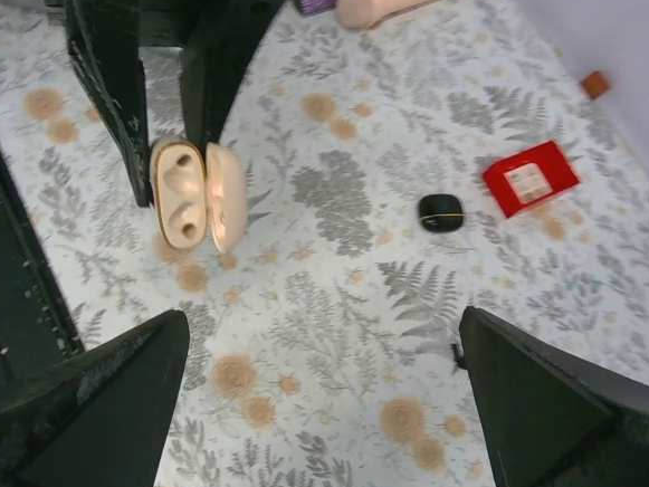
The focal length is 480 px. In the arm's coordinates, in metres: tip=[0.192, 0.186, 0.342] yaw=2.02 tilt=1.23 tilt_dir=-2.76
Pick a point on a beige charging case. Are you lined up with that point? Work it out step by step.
Beige charging case: pixel (198, 191)
Where the gripper would land if it went straight down: (262, 396)
Error right in the picture ~ -0.048 m
Error up in the picture ~ 0.073 m
Picture right, in the arm's axes = (cos(yaw), sin(yaw)) = (cos(2.02), sin(2.02)) = (-0.434, 0.901)
Picture up, in the arm's axes = (-sin(yaw), cos(yaw)) = (-0.901, -0.434)
Move = error right * picture right + error up * picture up = -0.048 * (-0.434, 0.901) + 0.073 * (-0.901, -0.434) = (-0.045, -0.075) m
Goal = tip + move = (0.192, 0.186) + (-0.045, -0.075) = (0.147, 0.111) m
Length of the move = sqrt((-0.045)**2 + (-0.075)**2) = 0.087 m
Lined up (within 0.02 m)? 0.087 >= 0.02, so no
